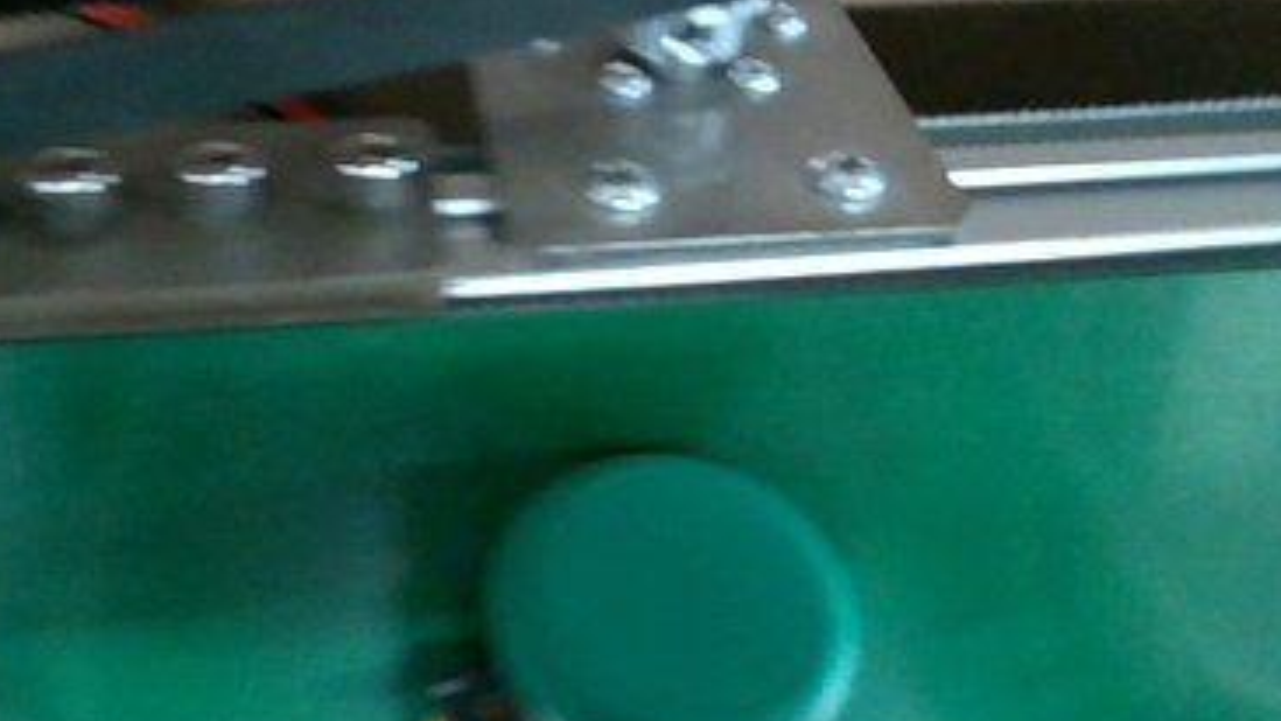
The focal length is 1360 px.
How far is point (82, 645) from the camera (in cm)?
16.0
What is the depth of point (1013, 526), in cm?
17.1
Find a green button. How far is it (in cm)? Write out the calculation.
Position in the image: (666, 607)
Opposite edges: (496, 558), (851, 676)
Size in the image = √((851 - 496)² + (676 - 558)²) = 374 px
Physical size ≈ 4.3 cm
Depth = focal length · physical size / size in the image = 1360 · 4.3 / 374 = 15.6 cm
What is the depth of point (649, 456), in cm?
15.3
